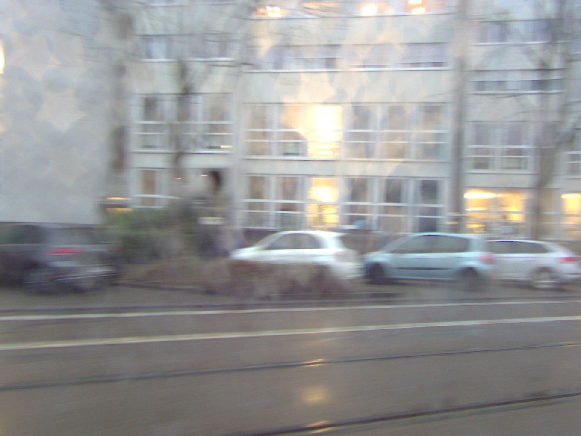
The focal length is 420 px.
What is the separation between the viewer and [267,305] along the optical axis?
29.0 ft

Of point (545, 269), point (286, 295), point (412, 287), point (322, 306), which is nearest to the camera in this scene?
point (286, 295)

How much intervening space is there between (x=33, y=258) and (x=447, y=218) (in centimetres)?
1913

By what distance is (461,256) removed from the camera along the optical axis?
11.8 meters

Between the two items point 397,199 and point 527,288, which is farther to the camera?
point 397,199

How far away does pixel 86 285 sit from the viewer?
9229 millimetres

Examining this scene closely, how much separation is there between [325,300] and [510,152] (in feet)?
69.8

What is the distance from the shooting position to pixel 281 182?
28.0m

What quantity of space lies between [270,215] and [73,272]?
14.9 metres

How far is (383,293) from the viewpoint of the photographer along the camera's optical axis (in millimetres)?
9720

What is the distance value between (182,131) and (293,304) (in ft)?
19.3

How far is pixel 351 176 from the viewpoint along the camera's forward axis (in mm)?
27039

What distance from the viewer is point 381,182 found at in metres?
24.7

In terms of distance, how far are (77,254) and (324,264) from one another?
5383mm

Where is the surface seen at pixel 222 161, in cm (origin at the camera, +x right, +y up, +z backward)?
(-350, 278, -2140)

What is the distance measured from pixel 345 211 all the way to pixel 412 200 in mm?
3499

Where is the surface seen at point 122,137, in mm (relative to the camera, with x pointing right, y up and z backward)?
(-10156, 4643, -25106)

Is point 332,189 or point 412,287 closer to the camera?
point 412,287

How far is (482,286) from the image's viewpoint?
38.0ft

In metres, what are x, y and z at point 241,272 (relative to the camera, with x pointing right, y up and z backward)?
(-1.11, -1.19, -9.44)

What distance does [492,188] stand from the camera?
2588 cm

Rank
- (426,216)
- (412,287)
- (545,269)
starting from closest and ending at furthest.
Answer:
(412,287) < (545,269) < (426,216)
